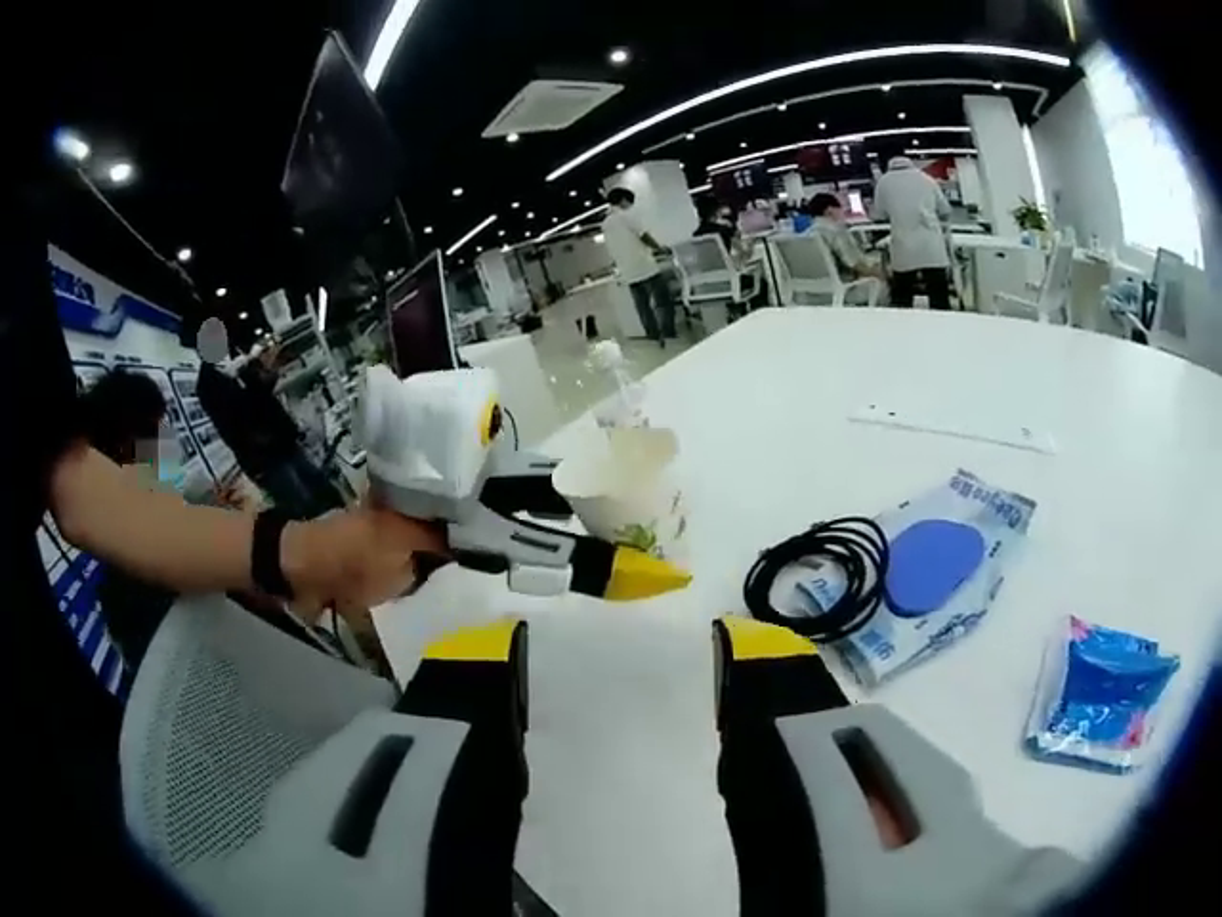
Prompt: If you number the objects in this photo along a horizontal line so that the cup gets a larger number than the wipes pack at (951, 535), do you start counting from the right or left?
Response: right

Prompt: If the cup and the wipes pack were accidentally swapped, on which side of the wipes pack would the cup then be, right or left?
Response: right

